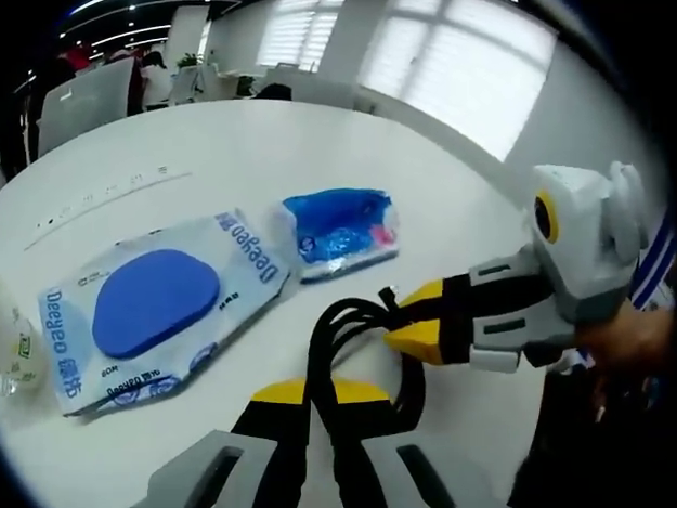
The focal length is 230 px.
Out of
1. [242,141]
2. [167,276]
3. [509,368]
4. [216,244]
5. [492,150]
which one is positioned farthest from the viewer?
[492,150]

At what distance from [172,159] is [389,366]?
0.387 meters

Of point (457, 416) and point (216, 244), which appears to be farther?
point (216, 244)

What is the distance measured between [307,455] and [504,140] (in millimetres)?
1921

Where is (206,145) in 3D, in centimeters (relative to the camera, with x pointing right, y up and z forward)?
(-21.7, 18.3, 30.4)

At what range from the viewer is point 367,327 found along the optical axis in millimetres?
169

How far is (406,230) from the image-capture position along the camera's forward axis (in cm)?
27.3

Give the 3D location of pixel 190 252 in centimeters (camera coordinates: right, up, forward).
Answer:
(-13.1, 0.2, 17.3)

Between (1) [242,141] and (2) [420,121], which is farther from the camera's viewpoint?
(2) [420,121]

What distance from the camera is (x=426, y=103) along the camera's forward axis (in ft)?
4.976

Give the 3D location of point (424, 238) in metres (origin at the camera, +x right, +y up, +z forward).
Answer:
(0.106, 0.020, 0.272)

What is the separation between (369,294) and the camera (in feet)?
0.645

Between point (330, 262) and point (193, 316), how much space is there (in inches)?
4.78

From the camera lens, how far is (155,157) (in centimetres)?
25.9

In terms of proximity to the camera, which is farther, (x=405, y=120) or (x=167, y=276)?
(x=405, y=120)

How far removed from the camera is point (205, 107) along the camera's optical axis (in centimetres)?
46.2

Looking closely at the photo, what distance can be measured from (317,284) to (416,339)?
3.59 inches

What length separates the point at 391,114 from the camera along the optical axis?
1771mm

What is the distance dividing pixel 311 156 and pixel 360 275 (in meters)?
0.228

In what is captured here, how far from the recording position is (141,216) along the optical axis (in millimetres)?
182

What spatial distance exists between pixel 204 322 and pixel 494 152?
1908 mm

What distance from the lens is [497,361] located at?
3.66 inches

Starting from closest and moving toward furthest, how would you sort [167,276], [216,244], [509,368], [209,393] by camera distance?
[509,368]
[209,393]
[167,276]
[216,244]
